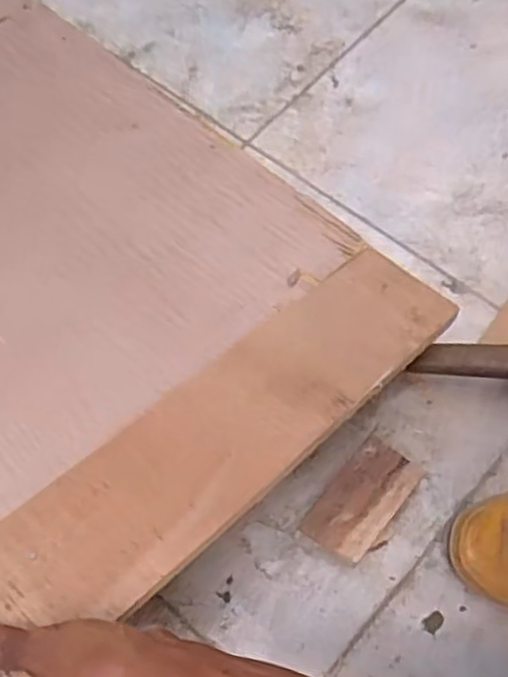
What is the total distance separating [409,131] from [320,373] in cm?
38.2

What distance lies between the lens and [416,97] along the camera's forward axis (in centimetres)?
77.7

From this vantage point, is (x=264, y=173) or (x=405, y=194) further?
(x=405, y=194)

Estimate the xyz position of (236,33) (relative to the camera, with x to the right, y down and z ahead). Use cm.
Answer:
(-2.1, -34.7, 83.2)

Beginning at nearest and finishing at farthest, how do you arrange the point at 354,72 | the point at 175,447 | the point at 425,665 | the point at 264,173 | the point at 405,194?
the point at 175,447
the point at 425,665
the point at 264,173
the point at 405,194
the point at 354,72

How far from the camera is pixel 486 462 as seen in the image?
0.580 meters

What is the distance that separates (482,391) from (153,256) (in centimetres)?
30.8

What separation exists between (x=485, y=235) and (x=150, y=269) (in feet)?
1.122

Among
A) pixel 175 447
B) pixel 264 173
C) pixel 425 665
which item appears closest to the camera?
pixel 175 447

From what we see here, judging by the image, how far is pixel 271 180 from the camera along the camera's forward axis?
1.972 feet

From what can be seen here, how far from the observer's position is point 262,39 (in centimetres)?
83.0

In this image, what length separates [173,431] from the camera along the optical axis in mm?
446

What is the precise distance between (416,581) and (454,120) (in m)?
0.487

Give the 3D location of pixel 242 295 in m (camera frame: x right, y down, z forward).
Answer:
(-0.009, -0.031, 0.537)

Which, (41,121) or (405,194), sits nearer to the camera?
(41,121)

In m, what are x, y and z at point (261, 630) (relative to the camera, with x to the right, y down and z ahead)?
(0.006, 0.235, 0.520)

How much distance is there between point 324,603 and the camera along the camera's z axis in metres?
0.530

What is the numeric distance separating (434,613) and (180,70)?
639mm

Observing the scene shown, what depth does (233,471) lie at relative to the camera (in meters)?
0.431

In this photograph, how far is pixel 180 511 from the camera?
1.346ft

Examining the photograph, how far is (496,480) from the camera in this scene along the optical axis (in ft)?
1.881

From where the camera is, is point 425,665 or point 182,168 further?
point 182,168

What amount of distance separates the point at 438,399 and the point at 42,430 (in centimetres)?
33.9
